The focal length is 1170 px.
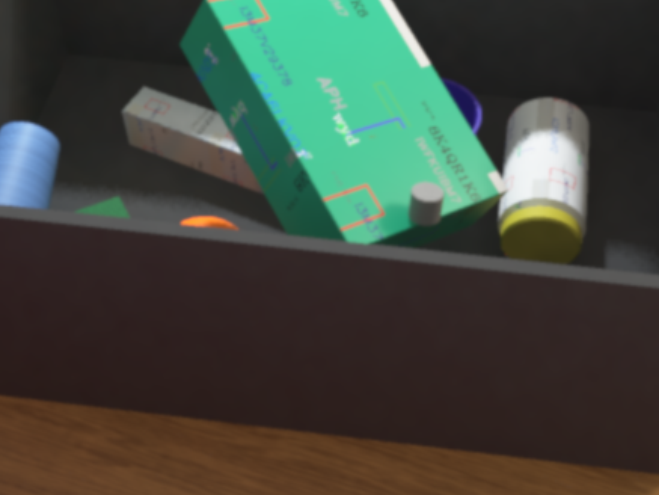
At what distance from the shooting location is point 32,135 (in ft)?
3.175

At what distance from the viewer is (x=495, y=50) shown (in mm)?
1078

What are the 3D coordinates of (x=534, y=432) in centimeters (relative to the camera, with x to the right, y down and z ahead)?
(14.9, 13.4, 84.2)

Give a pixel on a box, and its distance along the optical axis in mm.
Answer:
[338,110], 859 mm

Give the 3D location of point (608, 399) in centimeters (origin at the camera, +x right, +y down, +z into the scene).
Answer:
(19.2, 10.4, 79.4)

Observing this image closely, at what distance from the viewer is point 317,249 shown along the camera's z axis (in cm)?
72.3

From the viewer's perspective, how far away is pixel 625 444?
2.740ft

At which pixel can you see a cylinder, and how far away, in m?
(426, 204), 0.818 m

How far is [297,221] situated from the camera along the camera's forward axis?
84.7cm

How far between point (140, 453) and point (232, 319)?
0.529 feet

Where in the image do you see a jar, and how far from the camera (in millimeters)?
(545, 183), 949 millimeters

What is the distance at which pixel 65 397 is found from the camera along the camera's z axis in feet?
2.989

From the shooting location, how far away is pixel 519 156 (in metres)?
0.982

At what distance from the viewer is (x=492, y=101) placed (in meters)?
1.116
